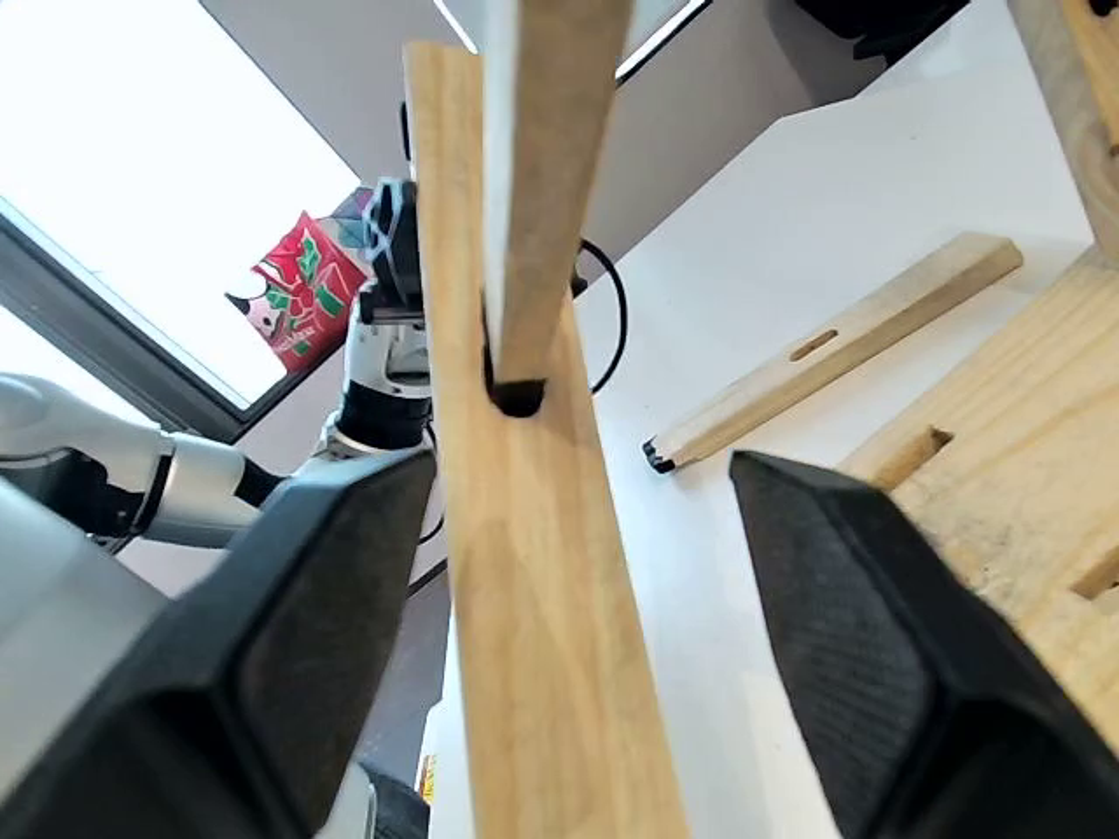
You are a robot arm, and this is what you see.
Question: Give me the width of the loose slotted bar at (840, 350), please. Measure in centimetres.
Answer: 3.3cm

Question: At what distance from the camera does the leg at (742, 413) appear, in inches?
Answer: 13.8in

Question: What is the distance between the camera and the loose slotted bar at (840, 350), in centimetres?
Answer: 31.8cm

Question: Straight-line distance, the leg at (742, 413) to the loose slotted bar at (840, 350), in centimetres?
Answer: 6.8cm

